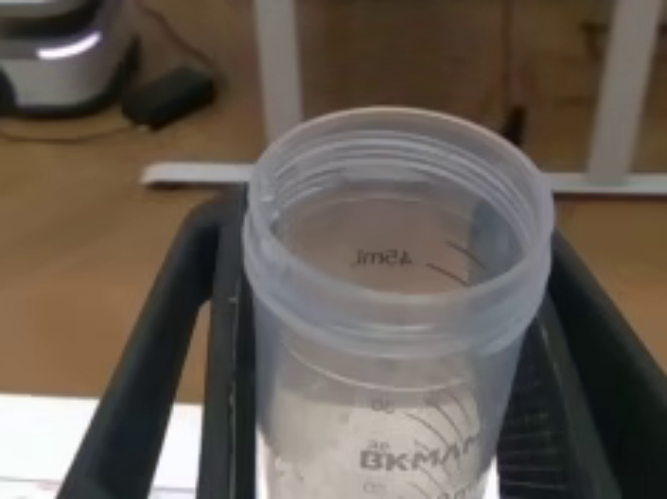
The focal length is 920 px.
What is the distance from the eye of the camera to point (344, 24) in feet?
7.816

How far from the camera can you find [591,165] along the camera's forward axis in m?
1.752

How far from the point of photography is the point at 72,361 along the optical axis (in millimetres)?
1485

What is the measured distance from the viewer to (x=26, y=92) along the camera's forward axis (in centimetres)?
203.4

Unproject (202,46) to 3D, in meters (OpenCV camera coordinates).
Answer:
(-0.330, -0.508, 2.317)

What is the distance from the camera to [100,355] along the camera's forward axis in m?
1.494

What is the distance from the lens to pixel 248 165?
1868 millimetres

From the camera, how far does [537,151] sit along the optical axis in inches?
75.47

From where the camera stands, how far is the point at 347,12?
96.05 inches

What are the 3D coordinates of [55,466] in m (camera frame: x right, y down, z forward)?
(-0.133, 0.104, 0.432)

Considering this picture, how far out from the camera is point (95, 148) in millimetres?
1970

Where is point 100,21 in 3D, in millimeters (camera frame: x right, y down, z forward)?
(-527, -514, 2069)
